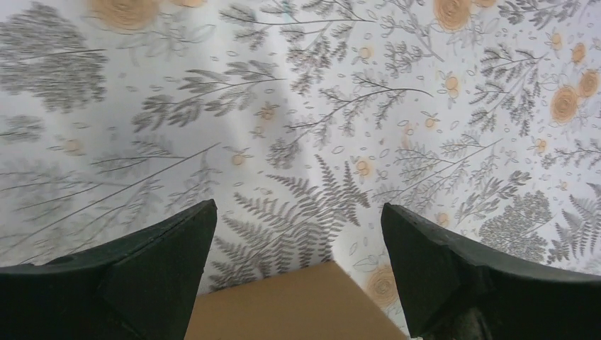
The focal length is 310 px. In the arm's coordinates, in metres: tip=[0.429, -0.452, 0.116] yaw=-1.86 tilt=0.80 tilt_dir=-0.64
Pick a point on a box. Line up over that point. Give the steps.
Box: at (305, 304)
Going straight down, the gripper lands at: (257, 181)
Gap right in the image ≈ 0.021 m
Gap up in the image ≈ -0.079 m
Image right, in the arm's axes = (cos(yaw), sin(yaw)) = (cos(-1.86), sin(-1.86)) = (-0.285, -0.958)
Image up, in the arm's axes = (-sin(yaw), cos(yaw)) = (0.958, -0.285)
Move = gap right * image right + gap up * image up = 0.021 * (-0.285, -0.958) + (-0.079) * (0.958, -0.285) = (-0.082, 0.002) m
New position = tip + move = (0.429, -0.452) + (-0.082, 0.002) = (0.347, -0.450) m
Distance to move = sqrt((-0.082)^2 + 0.002^2) = 0.082 m
Lined up already (within 0.02 m)? 0.082 >= 0.02, so no
